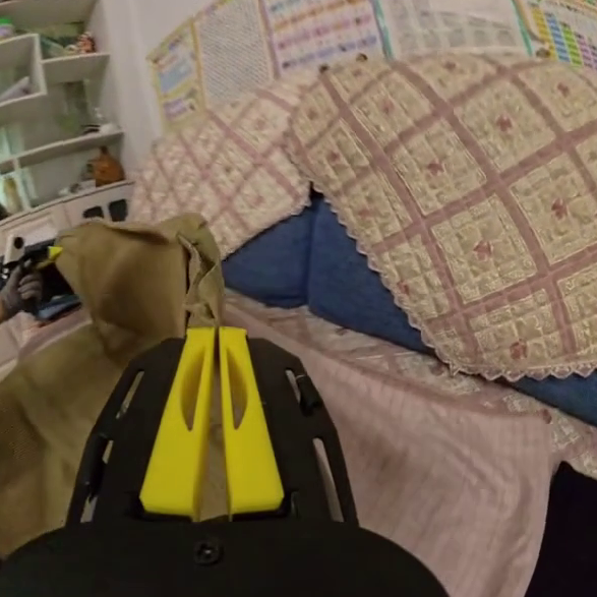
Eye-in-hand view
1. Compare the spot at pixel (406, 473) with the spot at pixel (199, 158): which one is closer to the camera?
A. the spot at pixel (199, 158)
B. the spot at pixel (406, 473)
B
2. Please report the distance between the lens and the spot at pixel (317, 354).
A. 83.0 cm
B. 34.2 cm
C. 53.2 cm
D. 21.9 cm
C
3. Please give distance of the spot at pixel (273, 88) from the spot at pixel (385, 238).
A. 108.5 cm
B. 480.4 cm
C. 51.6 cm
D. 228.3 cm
C
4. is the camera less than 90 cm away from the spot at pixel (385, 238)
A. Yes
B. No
A
